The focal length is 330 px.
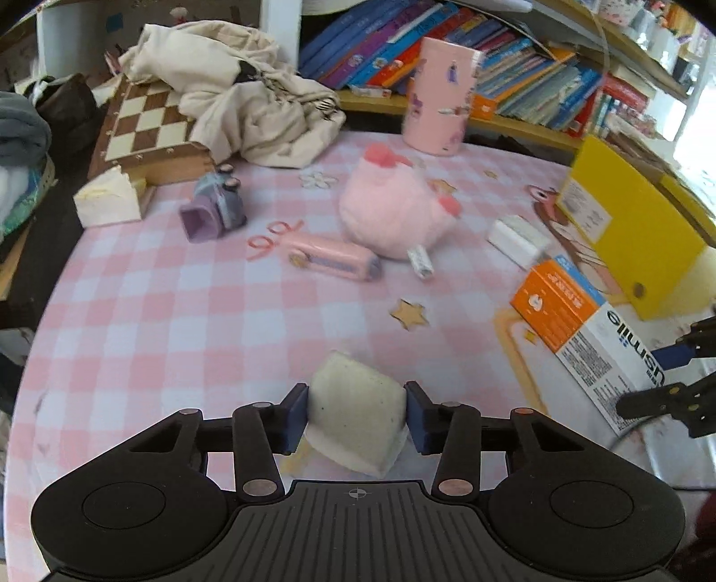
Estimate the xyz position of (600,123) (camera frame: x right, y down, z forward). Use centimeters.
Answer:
(57.5, -44.3, 55.2)

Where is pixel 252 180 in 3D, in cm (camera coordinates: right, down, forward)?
(-11.4, -13.6, 32.4)

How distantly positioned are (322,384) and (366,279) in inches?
4.70

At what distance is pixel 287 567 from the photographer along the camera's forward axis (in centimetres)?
4.0

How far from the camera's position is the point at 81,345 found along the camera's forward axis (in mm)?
179

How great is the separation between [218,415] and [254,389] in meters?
0.027

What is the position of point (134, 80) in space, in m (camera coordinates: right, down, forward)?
(-0.269, -0.273, 0.260)

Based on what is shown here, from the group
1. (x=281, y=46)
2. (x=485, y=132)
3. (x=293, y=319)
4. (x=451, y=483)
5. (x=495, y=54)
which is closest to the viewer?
(x=451, y=483)

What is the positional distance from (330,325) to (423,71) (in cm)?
35.7

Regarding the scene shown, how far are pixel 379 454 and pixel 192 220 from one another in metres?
0.224

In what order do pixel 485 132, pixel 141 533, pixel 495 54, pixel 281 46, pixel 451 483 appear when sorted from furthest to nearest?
pixel 485 132
pixel 495 54
pixel 281 46
pixel 451 483
pixel 141 533

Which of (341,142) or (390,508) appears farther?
(341,142)

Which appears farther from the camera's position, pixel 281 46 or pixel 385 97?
pixel 385 97

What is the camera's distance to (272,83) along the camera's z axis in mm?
320

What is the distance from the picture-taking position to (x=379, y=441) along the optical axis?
5.00 inches

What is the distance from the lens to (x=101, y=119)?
0.262 metres

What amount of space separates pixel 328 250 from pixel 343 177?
15.3cm

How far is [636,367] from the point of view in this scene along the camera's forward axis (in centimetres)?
17.4

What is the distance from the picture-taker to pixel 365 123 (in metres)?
0.470

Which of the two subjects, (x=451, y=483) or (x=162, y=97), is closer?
(x=451, y=483)

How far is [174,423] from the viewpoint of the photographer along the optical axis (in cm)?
8.3

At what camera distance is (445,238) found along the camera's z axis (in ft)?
0.981

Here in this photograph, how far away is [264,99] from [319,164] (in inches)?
4.06
